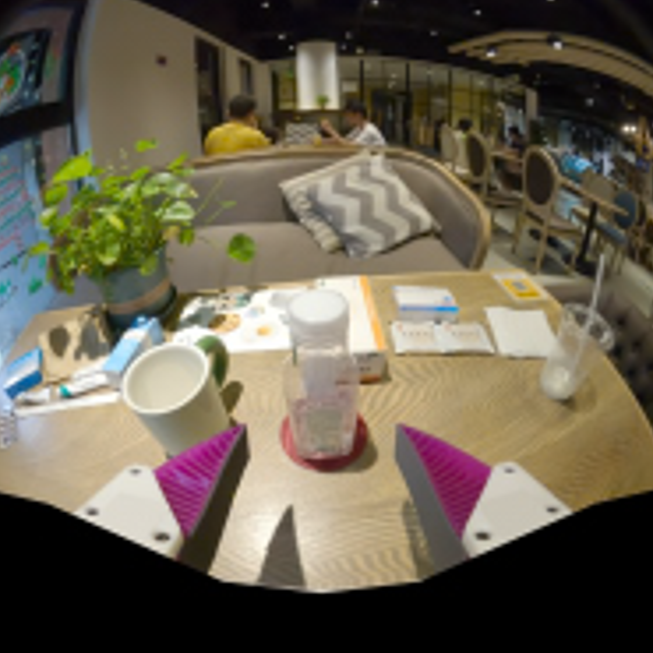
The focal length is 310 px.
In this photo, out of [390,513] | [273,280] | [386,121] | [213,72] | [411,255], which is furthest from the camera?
[386,121]

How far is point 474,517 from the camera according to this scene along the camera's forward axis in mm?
73

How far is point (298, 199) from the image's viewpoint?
3.915 ft

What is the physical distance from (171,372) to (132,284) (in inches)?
7.57

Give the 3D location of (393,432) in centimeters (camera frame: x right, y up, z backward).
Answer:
(7.0, -11.0, -30.3)

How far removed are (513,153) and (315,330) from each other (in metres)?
4.11

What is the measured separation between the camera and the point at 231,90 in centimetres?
336.1

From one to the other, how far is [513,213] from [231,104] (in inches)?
139.52

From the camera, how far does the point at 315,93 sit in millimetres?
3786

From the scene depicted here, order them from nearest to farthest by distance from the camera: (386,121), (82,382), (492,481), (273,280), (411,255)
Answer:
(492,481), (82,382), (273,280), (411,255), (386,121)

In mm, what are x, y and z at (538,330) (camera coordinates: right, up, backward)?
(346, -10, -417)

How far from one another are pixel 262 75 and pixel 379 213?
553.2 cm

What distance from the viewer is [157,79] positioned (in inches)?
61.42

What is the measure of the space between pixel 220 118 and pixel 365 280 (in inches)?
168.95

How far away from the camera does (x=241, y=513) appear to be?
233 mm

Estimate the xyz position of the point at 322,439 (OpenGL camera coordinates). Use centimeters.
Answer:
(-0.3, -9.6, -25.0)

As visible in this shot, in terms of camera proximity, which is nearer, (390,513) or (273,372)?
(390,513)

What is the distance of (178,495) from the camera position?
8.7 cm

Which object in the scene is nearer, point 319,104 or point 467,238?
point 467,238

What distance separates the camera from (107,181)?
0.37 meters

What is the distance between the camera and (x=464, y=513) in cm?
7.7

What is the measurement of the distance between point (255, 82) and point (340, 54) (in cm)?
171.0

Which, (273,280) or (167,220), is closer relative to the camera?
(167,220)
